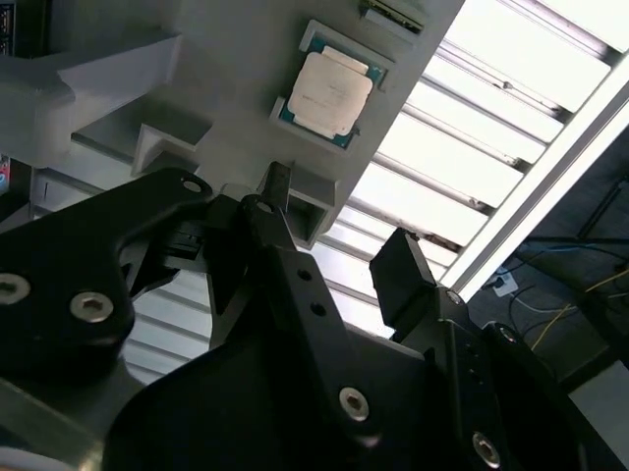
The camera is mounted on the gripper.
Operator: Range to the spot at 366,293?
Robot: 34.5 centimeters.
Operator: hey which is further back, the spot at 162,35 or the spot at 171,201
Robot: The spot at 162,35.
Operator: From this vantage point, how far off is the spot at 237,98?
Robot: 25.3 centimeters.
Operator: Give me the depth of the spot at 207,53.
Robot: 23.9 centimeters.
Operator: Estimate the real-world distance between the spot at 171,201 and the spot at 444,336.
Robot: 7.5 centimeters.
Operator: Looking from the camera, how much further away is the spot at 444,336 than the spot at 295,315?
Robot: 2.0 centimeters.
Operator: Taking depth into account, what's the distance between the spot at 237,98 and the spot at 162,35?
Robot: 5.5 centimeters.
